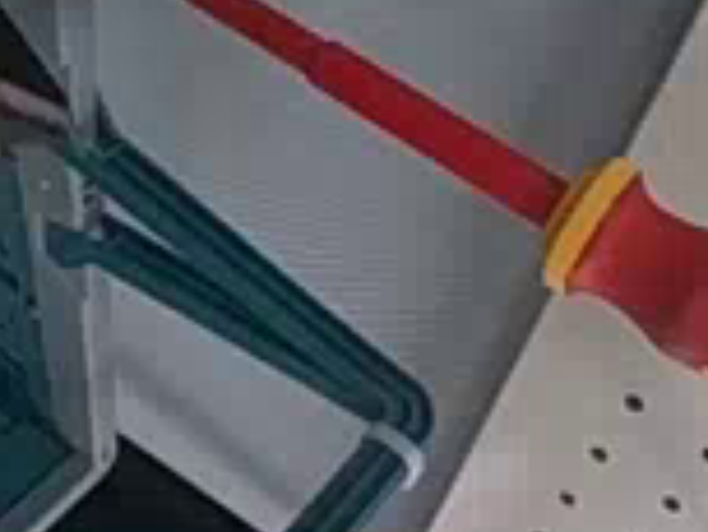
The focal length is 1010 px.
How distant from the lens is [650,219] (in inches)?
6.58

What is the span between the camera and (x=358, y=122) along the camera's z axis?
0.365 m

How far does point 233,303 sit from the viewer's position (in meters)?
0.265

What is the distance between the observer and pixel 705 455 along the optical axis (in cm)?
29.6

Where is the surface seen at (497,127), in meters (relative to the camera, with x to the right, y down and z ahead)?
(0.047, -0.045, 0.327)

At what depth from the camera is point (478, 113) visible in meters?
0.329

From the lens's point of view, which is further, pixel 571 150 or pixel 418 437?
pixel 571 150

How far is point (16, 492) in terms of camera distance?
1.203 feet

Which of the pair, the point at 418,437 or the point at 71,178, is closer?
the point at 418,437

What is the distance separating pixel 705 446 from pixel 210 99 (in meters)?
0.230

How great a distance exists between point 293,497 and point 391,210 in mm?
215

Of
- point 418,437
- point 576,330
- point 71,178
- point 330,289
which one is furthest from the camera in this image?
point 330,289

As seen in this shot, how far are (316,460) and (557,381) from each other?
0.682ft

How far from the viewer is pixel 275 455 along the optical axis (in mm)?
519

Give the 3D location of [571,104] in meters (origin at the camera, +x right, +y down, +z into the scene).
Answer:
(0.067, -0.049, 0.306)

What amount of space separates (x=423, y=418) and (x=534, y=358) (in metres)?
0.088

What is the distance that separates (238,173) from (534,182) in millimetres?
256

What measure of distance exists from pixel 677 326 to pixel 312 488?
37.5cm

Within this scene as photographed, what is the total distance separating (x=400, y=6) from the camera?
0.328 metres

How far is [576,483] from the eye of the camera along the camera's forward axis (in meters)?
0.337

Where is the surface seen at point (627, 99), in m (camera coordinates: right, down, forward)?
(0.081, -0.049, 0.293)

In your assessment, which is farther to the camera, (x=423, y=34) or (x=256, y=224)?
(x=256, y=224)

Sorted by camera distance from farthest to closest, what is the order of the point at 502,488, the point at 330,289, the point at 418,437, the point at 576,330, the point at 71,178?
the point at 330,289 → the point at 502,488 → the point at 576,330 → the point at 71,178 → the point at 418,437
